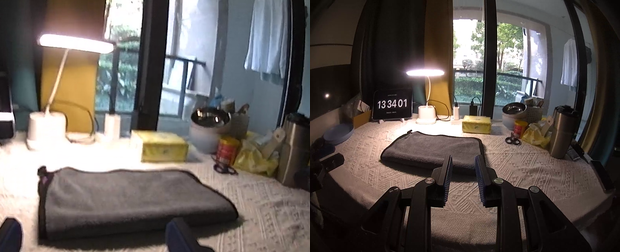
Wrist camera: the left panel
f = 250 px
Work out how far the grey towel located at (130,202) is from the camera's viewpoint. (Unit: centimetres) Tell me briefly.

Around 36 centimeters.

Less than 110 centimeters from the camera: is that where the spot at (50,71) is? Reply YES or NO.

YES

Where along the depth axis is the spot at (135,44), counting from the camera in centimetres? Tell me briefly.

I'd say 245 centimeters.

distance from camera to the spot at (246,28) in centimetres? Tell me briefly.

Depth: 239 centimeters.

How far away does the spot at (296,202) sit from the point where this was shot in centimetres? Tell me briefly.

About 46 centimeters from the camera.

